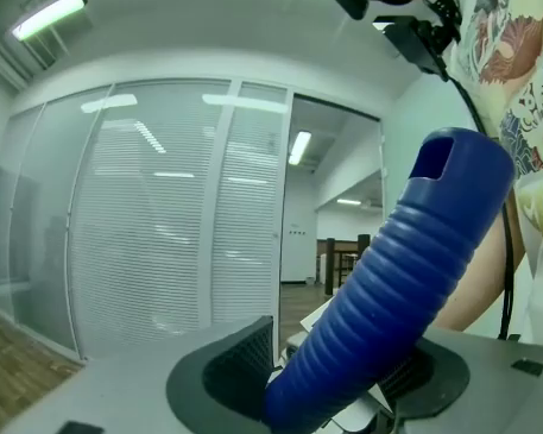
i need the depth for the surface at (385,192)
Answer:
1.42 m.
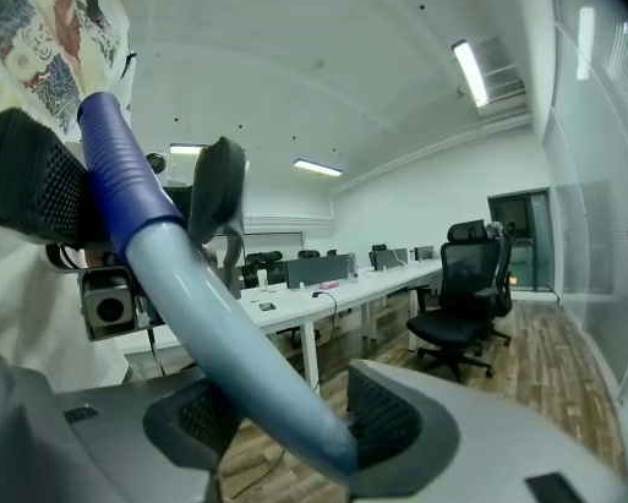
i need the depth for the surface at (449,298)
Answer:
1.35 m.
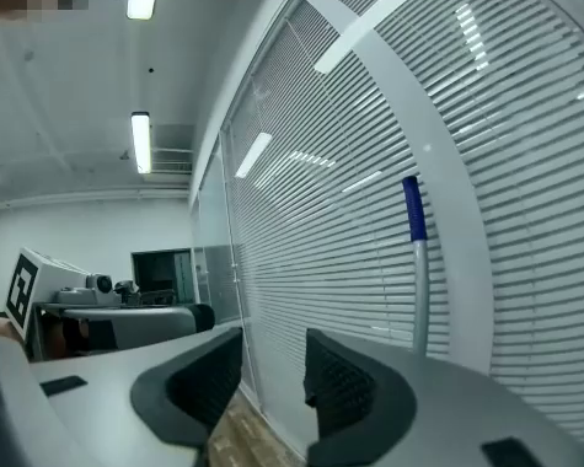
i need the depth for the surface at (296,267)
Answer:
0.72 m.
